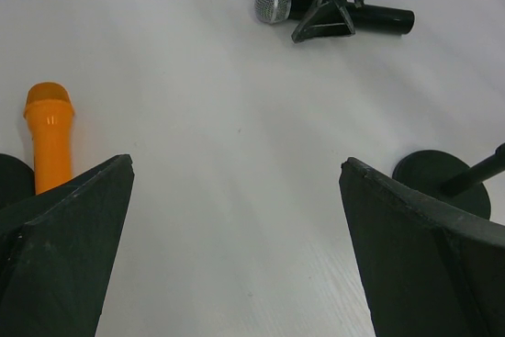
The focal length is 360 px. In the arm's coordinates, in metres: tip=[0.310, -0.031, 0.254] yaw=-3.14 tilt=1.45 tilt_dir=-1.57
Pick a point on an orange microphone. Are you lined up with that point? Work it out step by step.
Orange microphone: at (48, 110)
Where the gripper would land if lowered straight down: (216, 272)
Error right in the picture ≈ -0.181 m
Error up in the picture ≈ 0.142 m
Picture right, in the arm's axes = (cos(yaw), sin(yaw)) = (cos(-3.14), sin(-3.14)) = (-1.000, -0.002)
Picture up, in the arm's axes = (-sin(yaw), cos(yaw)) = (0.002, -1.000)
Move = error right * picture right + error up * picture up = -0.181 * (-1.000, -0.002) + 0.142 * (0.002, -1.000) = (0.181, -0.142) m
Target = tip + move = (0.310, -0.031) + (0.181, -0.142) = (0.491, -0.173) m
Length of the move = sqrt(0.181^2 + (-0.142)^2) = 0.230 m
Lined up (within 0.02 m)? 0.230 >= 0.02, so no
